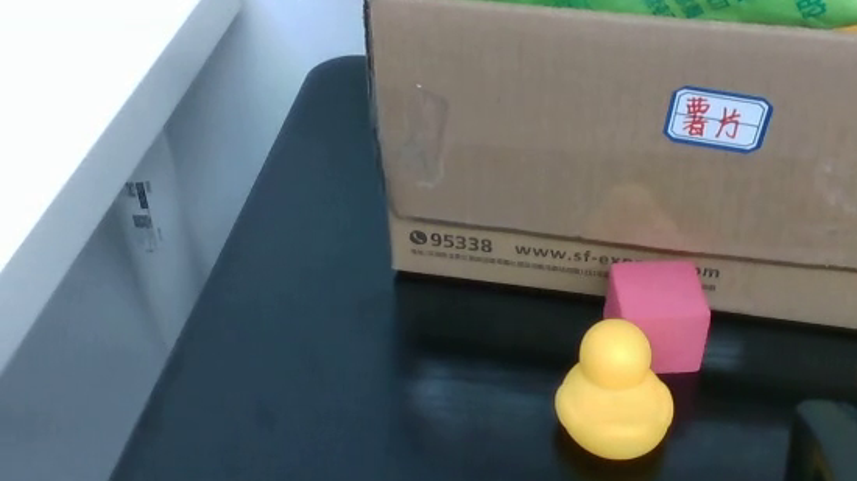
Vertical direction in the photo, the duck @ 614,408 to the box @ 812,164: up.
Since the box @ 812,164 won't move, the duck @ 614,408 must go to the right in the image to meet it.
